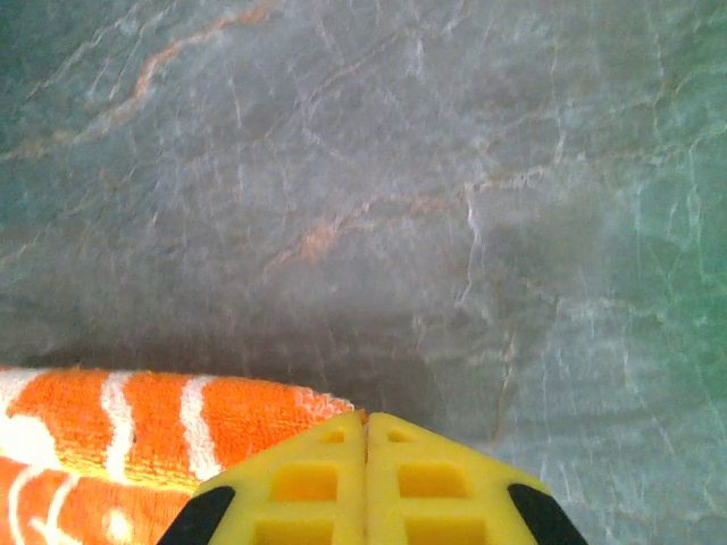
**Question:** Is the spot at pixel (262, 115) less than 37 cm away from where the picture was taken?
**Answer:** yes

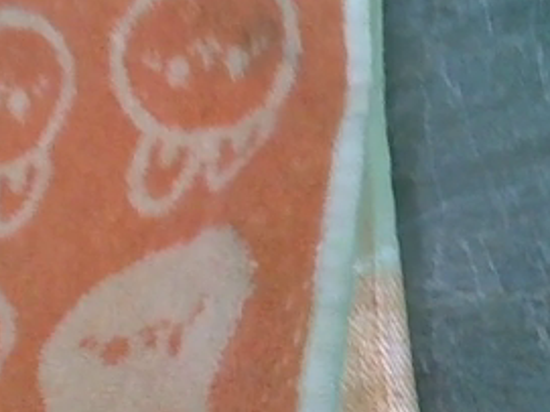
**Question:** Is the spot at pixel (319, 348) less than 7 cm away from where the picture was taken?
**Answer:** no

